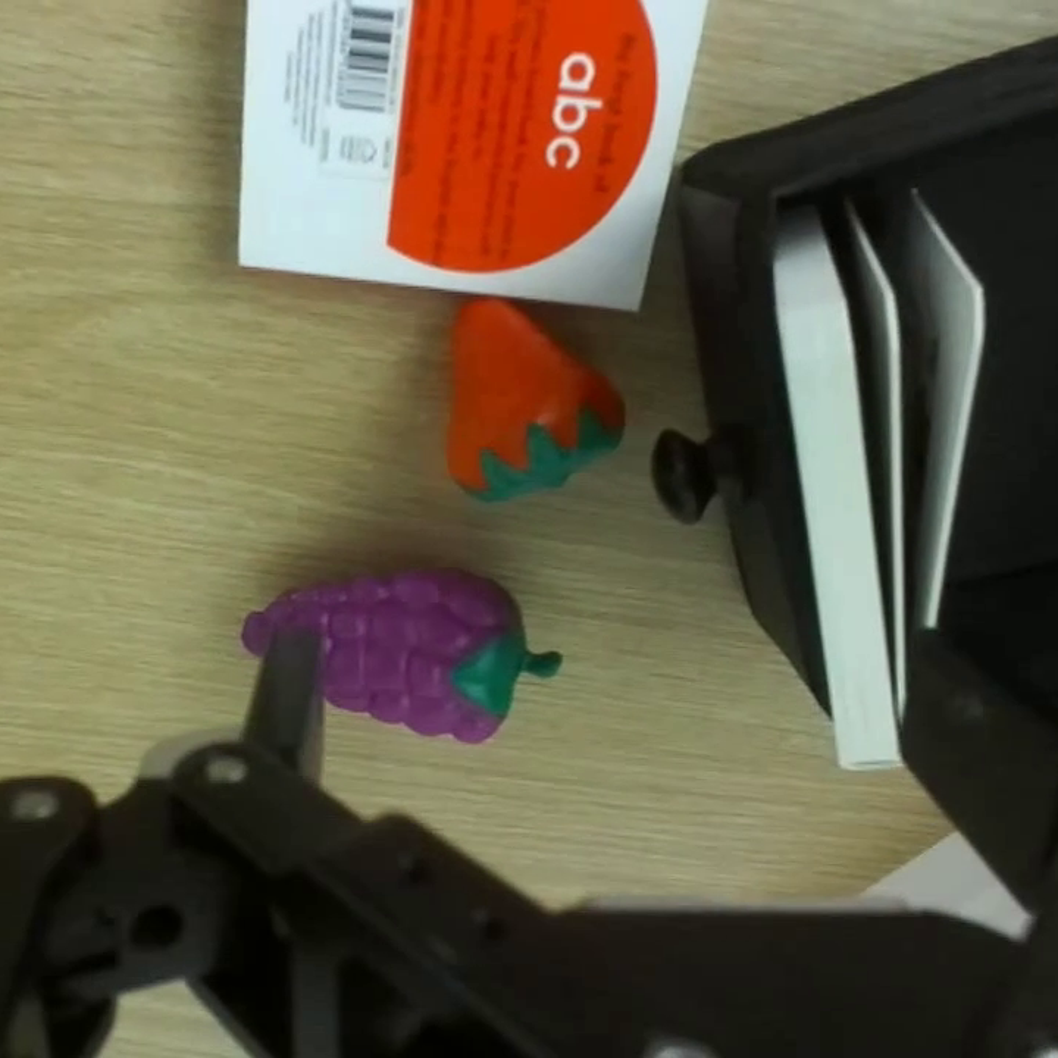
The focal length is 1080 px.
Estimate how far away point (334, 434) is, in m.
0.296
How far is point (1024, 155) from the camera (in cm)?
26.3
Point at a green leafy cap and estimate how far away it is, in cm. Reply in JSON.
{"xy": [551, 462], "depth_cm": 25.3}
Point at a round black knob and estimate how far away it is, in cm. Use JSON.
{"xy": [686, 475], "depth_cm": 25.4}
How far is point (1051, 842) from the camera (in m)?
0.126
